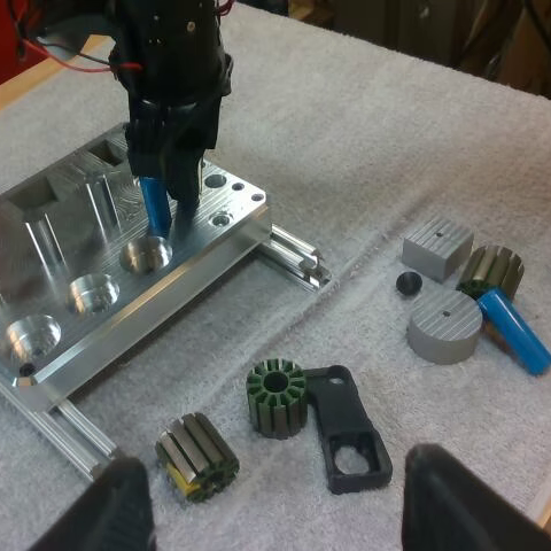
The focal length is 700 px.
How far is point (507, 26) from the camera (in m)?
1.207
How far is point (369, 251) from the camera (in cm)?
57.2
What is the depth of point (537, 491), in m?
0.423
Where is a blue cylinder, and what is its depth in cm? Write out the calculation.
Position in the image: (497, 309)
Edges: (486, 294), (546, 371)
Span in the image = √((546 - 486)² + (371 - 294)²) = 98 px
True span ≈ 6.3 cm
Distance = focal length · true span / span in the image = 700 · 6.3 / 98 = 45.0 cm
